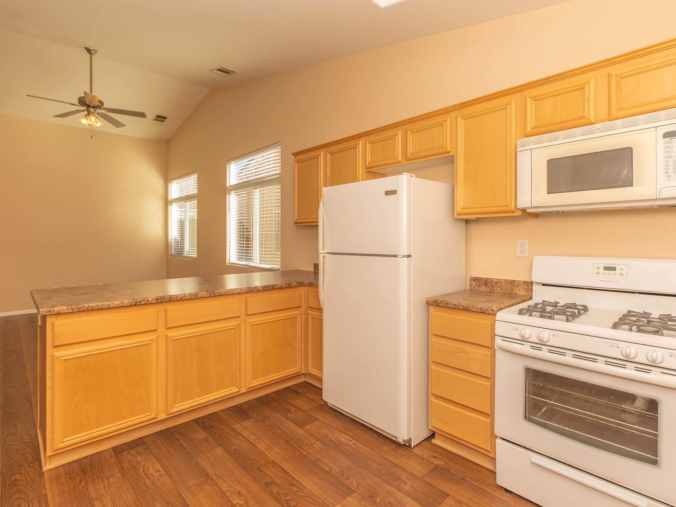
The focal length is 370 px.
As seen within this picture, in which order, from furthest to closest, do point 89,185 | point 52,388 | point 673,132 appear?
1. point 89,185
2. point 52,388
3. point 673,132

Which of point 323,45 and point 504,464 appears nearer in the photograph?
point 504,464

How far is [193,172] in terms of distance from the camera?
268 inches

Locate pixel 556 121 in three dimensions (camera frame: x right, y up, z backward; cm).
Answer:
(119, 72, -201)

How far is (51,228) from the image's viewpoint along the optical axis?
21.0ft

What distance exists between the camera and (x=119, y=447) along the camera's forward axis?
2.31 meters

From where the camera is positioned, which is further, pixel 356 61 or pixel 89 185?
pixel 89 185

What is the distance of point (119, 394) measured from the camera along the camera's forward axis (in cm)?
227

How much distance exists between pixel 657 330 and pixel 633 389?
0.85ft

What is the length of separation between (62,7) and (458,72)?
3.60m

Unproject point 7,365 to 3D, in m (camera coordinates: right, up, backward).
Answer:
(-3.27, -1.11, -3.73)

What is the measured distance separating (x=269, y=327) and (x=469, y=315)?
1613 mm

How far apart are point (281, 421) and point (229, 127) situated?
4.52 meters

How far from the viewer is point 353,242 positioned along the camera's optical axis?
101 inches

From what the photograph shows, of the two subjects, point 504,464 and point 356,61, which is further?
point 356,61

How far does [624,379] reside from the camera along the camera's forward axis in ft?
4.96

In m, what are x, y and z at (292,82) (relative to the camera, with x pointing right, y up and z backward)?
(-0.54, 2.04, -4.43)

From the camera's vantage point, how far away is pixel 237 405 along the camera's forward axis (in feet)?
9.49

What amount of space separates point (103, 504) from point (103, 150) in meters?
6.74

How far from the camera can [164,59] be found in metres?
4.54

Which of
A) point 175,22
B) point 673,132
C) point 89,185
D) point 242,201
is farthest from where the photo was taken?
point 89,185

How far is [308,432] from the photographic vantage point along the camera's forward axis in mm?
2469

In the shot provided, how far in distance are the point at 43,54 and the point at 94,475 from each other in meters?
5.09
